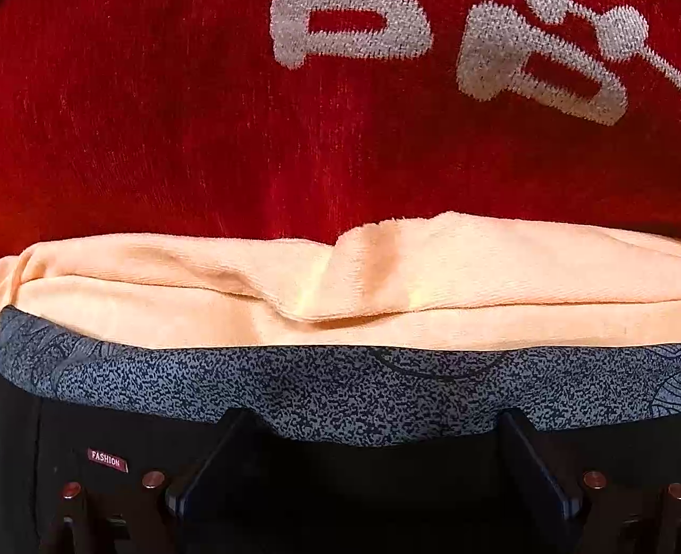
Say how far the surface at (408, 297) is from the blue-grey speckled waistband near (370, 393). Measure in inches. Return JSON.
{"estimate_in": 1.6}

Which is nearer in depth, the surface at (604, 447) or the surface at (540, 510)? Return JSON.
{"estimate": "surface at (540, 510)"}

Tell me how far into the scene the surface at (335, 331) sits, measured from the camera. Measure in inches. Return JSON.
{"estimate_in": 4.9}

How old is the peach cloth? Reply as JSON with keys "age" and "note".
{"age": null, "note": "The photo can't show how old the cloth is."}

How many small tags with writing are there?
There is one small tag with writing.

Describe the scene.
Several fabrics lie in bands across the view: red with pale grey shapes at the top, then folded peach cloth, then speckled blue-grey material. Black fabric is at the bottom, with the dark gripper's fingers reaching in from the lower edge.

Give me the depth of the blue-grey speckled waistband near (370, 393). Measure in inches. Return JSON.
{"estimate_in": 4.7}

